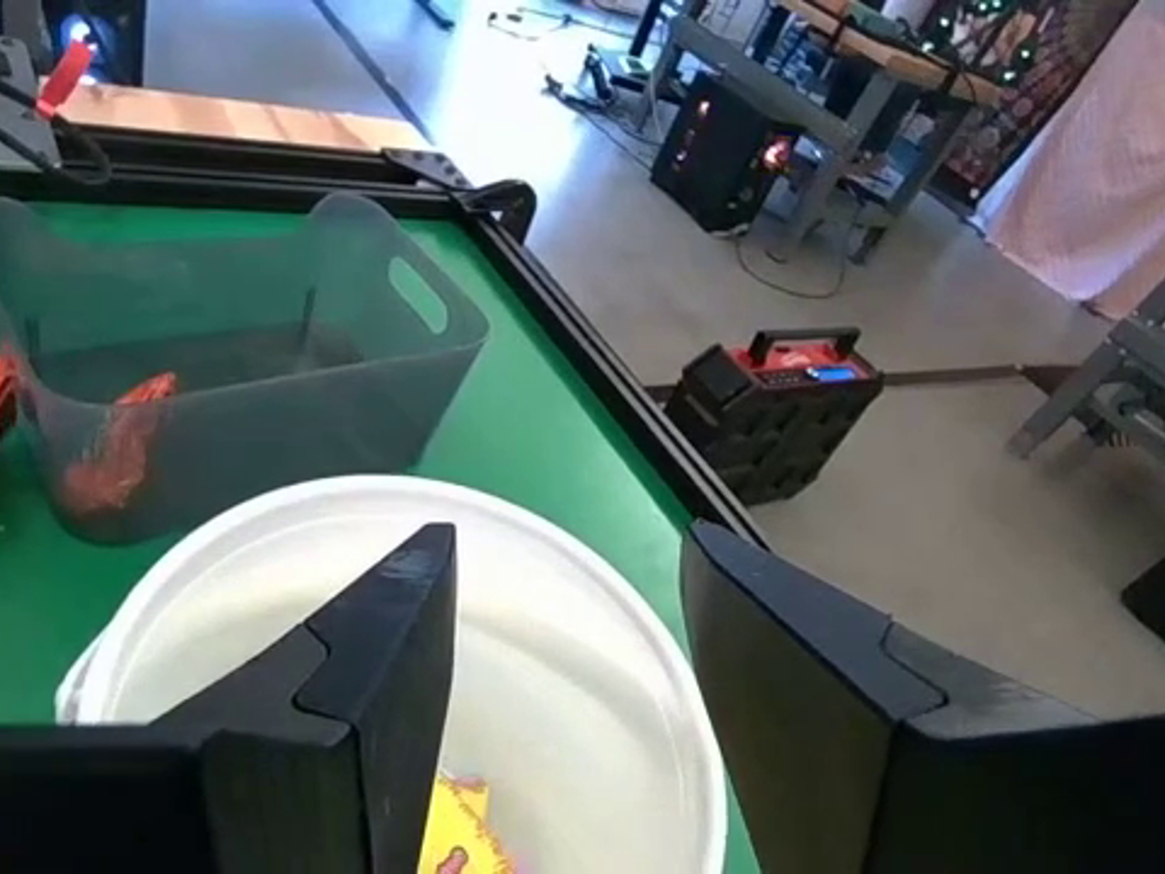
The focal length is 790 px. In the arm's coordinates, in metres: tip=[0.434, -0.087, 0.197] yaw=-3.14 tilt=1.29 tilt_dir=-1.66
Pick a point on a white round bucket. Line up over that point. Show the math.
White round bucket: at (542, 547)
Where the gripper would land: below the picture
Gap right in the picture ~ 0.024 m
Gap up in the picture ~ 0.093 m
Picture right, in the arm's axes = (cos(yaw), sin(yaw)) = (cos(-3.14), sin(-3.14)) = (-1.000, -0.002)
Picture up, in the arm's axes = (-sin(yaw), cos(yaw)) = (0.002, -1.000)
Move = gap right * picture right + gap up * picture up = 0.024 * (-1.000, -0.002) + 0.093 * (0.002, -1.000) = (-0.024, -0.093) m
New position = tip + move = (0.434, -0.087) + (-0.024, -0.093) = (0.410, -0.180) m
Distance to move = sqrt((-0.024)**2 + (-0.093)**2) = 0.096 m
Lined up to begin with (within 0.02 m)? 0.096 >= 0.02, so no
